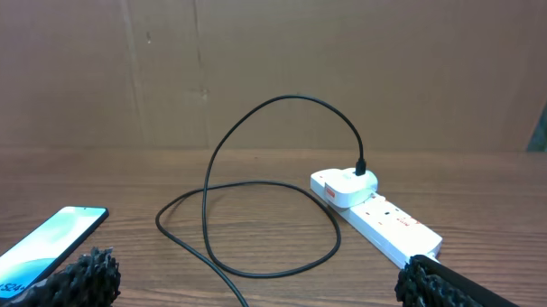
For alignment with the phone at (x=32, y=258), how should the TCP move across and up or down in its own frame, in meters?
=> Go 0.278 meters left and 0.176 meters down.
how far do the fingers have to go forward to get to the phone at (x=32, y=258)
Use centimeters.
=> Looks like 19.1 centimeters.
